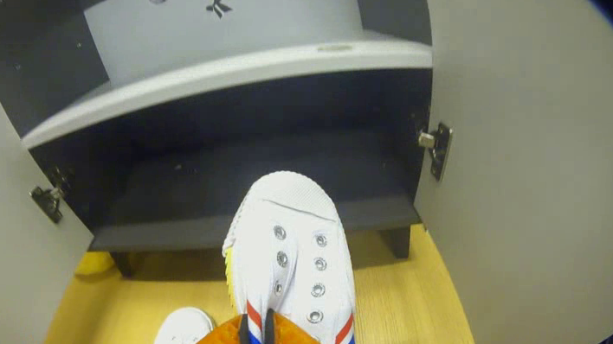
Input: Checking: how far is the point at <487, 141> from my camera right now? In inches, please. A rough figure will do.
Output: 7 inches.
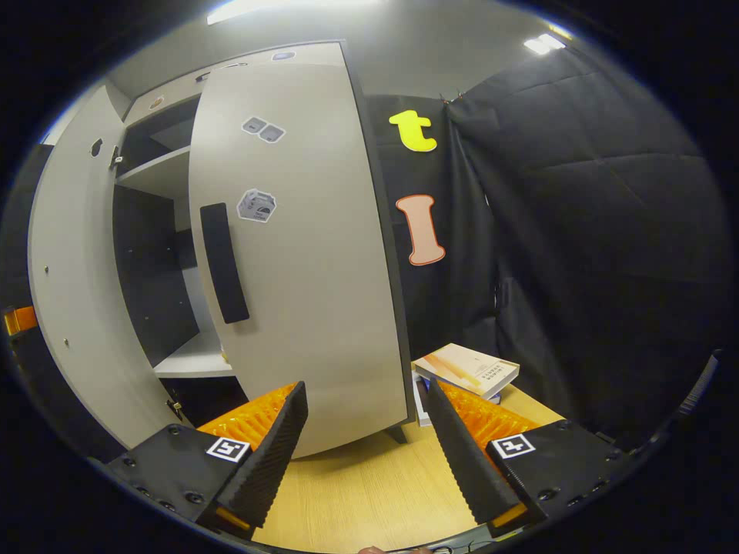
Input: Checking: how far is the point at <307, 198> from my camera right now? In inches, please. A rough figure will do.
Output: 11 inches.
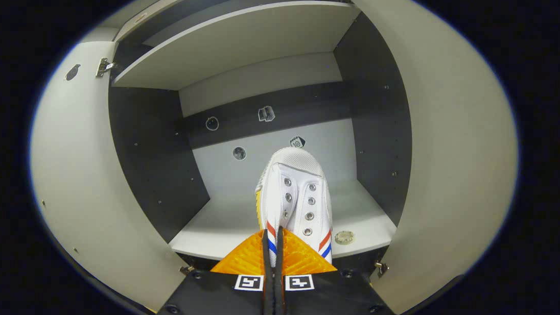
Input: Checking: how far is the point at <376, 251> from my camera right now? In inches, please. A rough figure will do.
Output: 10 inches.
